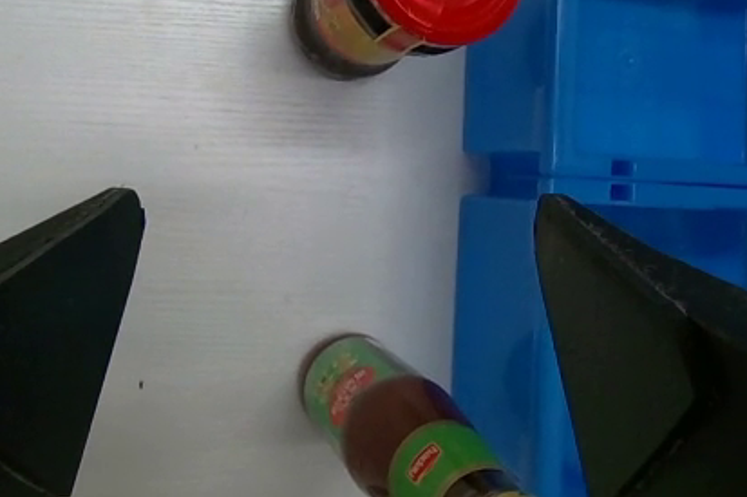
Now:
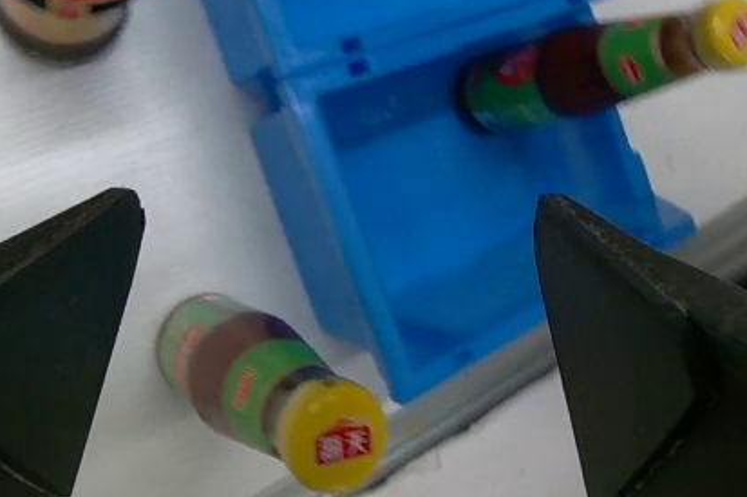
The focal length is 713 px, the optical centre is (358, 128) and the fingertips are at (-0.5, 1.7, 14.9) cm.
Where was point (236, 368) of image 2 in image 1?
[417, 438]
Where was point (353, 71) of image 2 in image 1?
[614, 193]
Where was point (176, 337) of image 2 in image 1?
[337, 368]
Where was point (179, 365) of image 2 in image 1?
[335, 399]
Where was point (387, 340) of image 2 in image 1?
[545, 463]
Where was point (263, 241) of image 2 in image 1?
[432, 307]
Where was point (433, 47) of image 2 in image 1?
[689, 200]
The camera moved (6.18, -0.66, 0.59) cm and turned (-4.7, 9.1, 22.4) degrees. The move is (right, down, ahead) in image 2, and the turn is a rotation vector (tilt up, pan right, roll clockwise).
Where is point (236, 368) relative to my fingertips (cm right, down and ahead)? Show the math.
Match in image 1: (417, 438)
Lens distortion: small
With the camera's turn undone = (417, 438) rotated by (4.7, -9.1, -22.4) degrees = (404, 346)
Parallax in x = 404 - 236 = 168 px
Pixels from centre = 404 - 358 = 46 px
Depth = (focal length * move right - pixels from centre * move ahead) / parallax = (713 * 6.18 - 46 * 0.59) / 168 = (4406.34 - 27.14) / 168 = 4379.2 / 168 = 26.1 cm
Right of the camera = (x - centre x) * depth / focal length = (236 - 358) * 26.1 / 713 = -4.5 cm
Down from the camera = (y - centre y) * depth / focal length = (368 - 128) * 26.1 / 713 = 8.8 cm
From the fingertips = (right, down, depth) - fingertips = (-4.5, 8.8, 26.1) - (-0.5, 1.7, 14.9) = (-4.0, 7.1, 11.2) cm
Between the fingers? no
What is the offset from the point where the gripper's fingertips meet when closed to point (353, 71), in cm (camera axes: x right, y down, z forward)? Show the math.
Match in image 1: (614, 193)
Lens distortion: small
With the camera's turn undone = (614, 193) rotated by (4.7, -9.1, -22.4) degrees = (489, 57)
Parallax in x = 489 - 353 = 136 px
Pixels from centre = 489 - 358 = 131 px
Depth = (focal length * move right - pixels from centre * move ahead) / parallax = (713 * 6.18 - 131 * 0.59) / 136 = (4406.34 - 77.29) / 136 = 4329.05 / 136 = 31.8 cm
Right of the camera = (x - centre x) * depth / focal length = (353 - 358) * 31.8 / 713 = -0.2 cm
Down from the camera = (y - centre y) * depth / focal length = (71 - 128) * 31.8 / 713 = -2.5 cm
From the fingertips = (right, down, depth) - fingertips = (-0.2, -2.5, 31.8) - (-0.5, 1.7, 14.9) = (0.3, -4.2, 16.9) cm
Between the fingers? no
